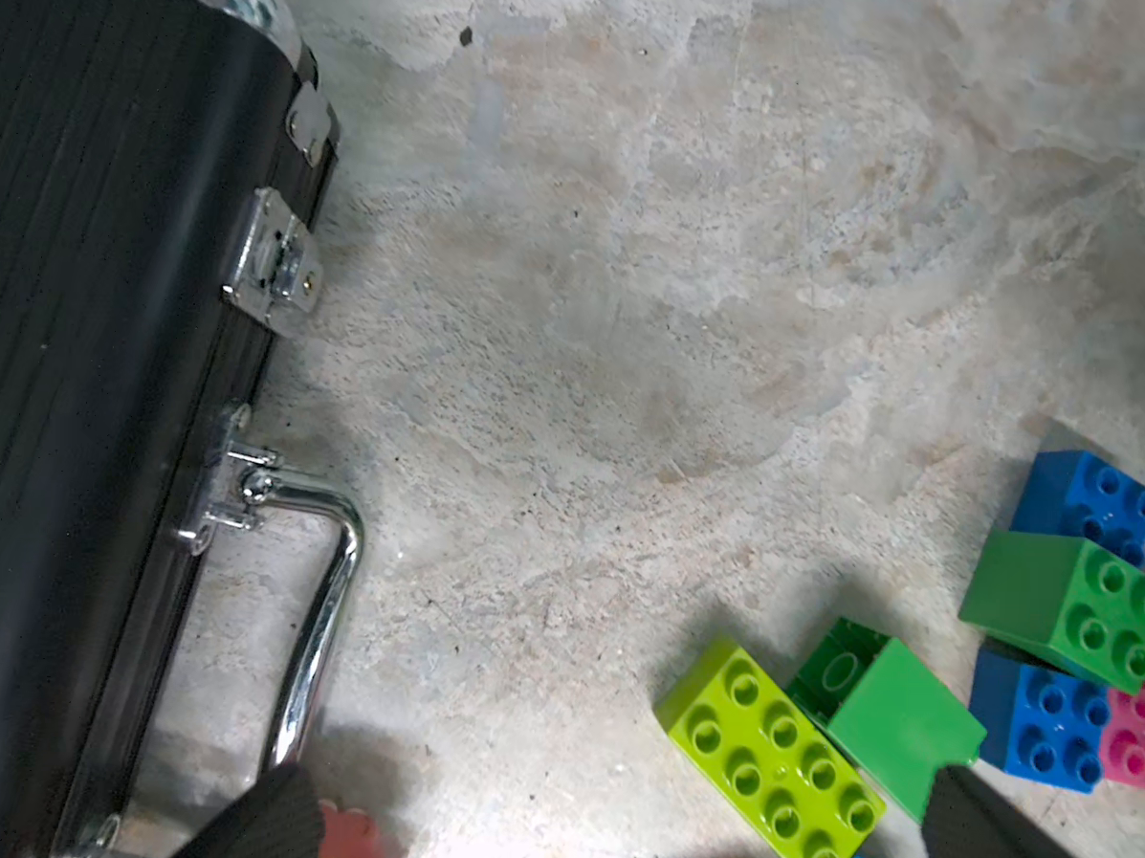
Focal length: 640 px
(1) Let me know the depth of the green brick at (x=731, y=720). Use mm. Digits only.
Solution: 183
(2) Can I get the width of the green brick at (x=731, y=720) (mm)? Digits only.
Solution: 31
